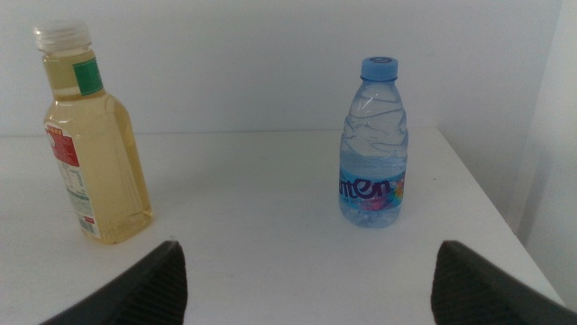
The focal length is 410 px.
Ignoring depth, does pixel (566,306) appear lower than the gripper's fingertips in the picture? Yes.
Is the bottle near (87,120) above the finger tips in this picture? Yes.
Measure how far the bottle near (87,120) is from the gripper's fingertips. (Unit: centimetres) Approximately 29.4 centimetres.
